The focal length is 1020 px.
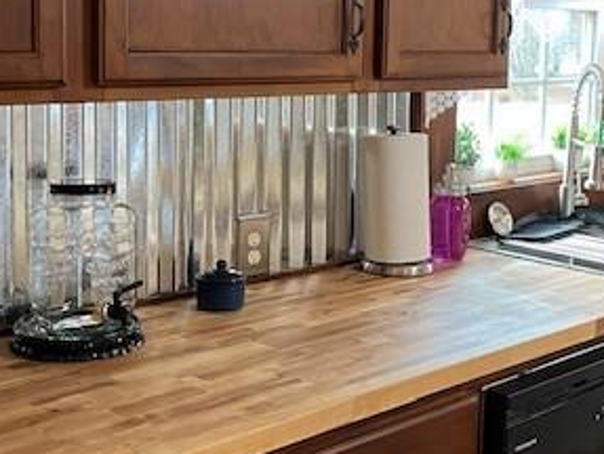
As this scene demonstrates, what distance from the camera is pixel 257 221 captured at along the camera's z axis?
217 cm

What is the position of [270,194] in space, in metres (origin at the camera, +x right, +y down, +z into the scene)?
(-0.07, -0.07, 2.20)

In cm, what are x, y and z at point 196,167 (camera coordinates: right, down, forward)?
(-21, -12, 205)

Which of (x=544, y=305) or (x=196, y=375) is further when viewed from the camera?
(x=544, y=305)

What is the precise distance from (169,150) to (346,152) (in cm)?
50

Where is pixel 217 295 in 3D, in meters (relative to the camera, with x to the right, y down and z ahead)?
(-0.16, 0.13, 1.97)

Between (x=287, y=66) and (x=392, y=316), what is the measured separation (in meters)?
0.53

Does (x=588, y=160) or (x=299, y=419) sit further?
(x=588, y=160)

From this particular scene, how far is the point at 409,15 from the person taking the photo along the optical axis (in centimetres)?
199

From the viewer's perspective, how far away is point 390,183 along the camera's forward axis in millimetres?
2231

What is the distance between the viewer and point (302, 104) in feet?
7.28

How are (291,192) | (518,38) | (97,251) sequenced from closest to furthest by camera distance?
(97,251) < (291,192) < (518,38)

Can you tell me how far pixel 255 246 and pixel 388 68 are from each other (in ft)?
1.61

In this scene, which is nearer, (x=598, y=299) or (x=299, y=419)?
(x=299, y=419)

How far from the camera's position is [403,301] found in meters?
2.07

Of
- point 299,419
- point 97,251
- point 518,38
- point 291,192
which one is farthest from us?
point 518,38

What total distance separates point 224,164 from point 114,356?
0.54 meters

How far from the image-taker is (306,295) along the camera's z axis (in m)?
2.11

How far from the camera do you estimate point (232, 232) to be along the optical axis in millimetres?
2138

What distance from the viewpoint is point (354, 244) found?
94.2 inches

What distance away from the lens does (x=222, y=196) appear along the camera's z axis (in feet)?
6.92

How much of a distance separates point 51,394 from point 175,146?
626 mm

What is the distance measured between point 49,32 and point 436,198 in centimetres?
119
